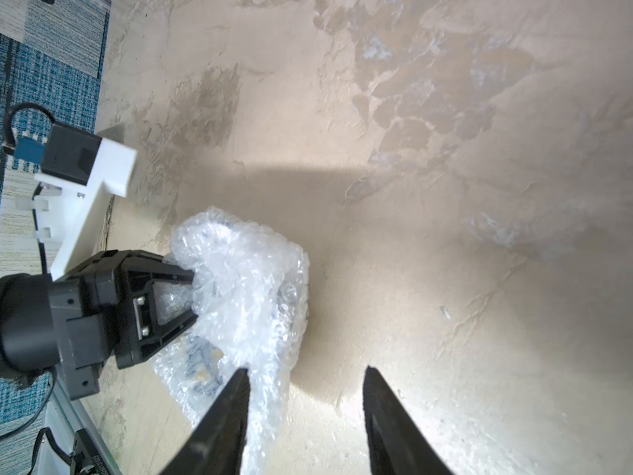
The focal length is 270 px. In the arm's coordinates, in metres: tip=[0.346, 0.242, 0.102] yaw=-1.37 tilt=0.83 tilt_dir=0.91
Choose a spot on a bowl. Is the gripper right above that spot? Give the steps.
Bowl: pixel (201, 371)
Spot straight below the gripper: (389, 340)
Offset right in the picture ≈ -0.113 m
Offset up in the picture ≈ -0.025 m
Picture right, in the arm's axes = (cos(yaw), sin(yaw)) = (cos(-1.37), sin(-1.37)) = (0.199, -0.980)
Picture up, in the arm's axes = (-sin(yaw), cos(yaw)) = (0.980, 0.199)
Move = offset right × picture right + offset up × picture up = -0.113 × (0.199, -0.980) + (-0.025) × (0.980, 0.199) = (-0.047, 0.106) m
Goal = tip + move = (0.346, 0.242) + (-0.047, 0.106) = (0.299, 0.348) m
Length of the move = √((-0.047)² + 0.106²) = 0.116 m
Lined up (within 0.02 m)? 0.116 ≥ 0.02, so no
